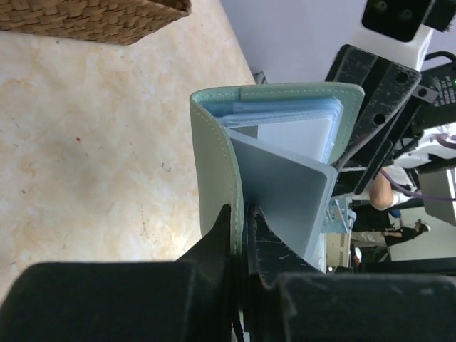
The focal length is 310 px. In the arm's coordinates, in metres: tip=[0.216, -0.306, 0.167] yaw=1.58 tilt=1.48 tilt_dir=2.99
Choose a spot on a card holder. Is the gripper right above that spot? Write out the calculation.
Card holder: at (215, 157)
Spot straight below the gripper: (48, 250)
Error right in the picture ≈ -0.031 m (measured parallel to the ground, though from here the point appears right of the landing spot)
Error up in the picture ≈ 0.012 m
Picture right, in the arm's axes = (cos(yaw), sin(yaw)) = (cos(1.58), sin(1.58)) = (-0.009, 1.000)
Picture up, in the arm's axes = (-sin(yaw), cos(yaw)) = (-1.000, -0.009)
Move = error right * picture right + error up * picture up = -0.031 * (-0.009, 1.000) + 0.012 * (-1.000, -0.009) = (-0.012, -0.031) m
New position = tip + move = (0.216, -0.306) + (-0.012, -0.031) = (0.204, -0.337) m
Distance to move = sqrt((-0.012)^2 + (-0.031)^2) = 0.033 m
Lined up (within 0.02 m)? 0.033 >= 0.02, so no
